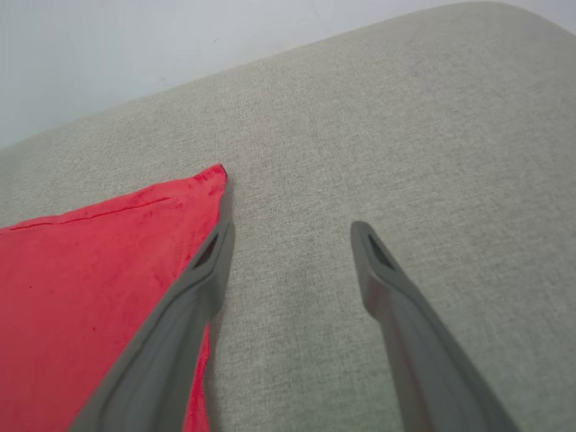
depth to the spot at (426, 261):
14.4 cm
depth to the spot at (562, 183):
15.2 cm
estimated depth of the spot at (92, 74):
46.4 cm
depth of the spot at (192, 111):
27.9 cm
